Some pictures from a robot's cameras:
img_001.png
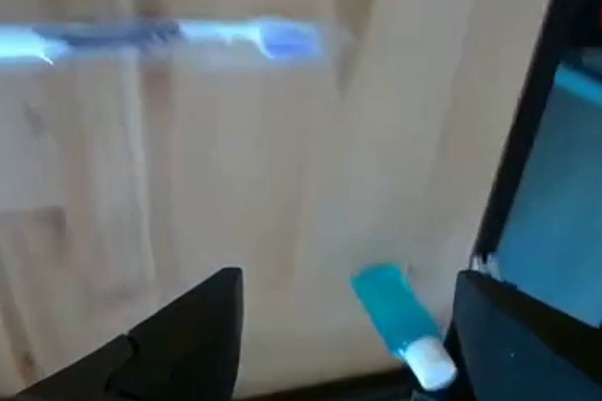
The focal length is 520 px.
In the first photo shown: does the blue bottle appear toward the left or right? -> right
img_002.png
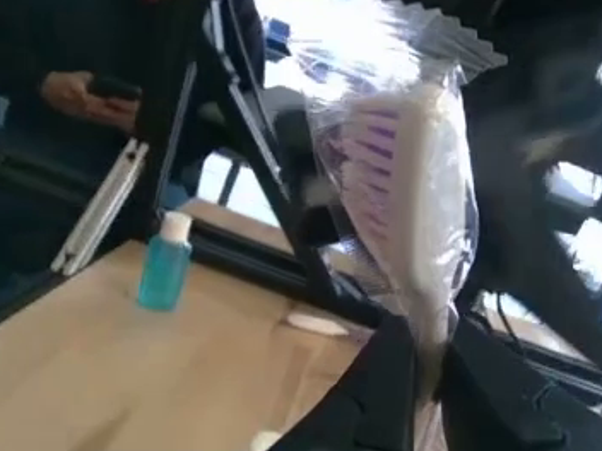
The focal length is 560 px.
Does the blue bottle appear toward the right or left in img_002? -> left
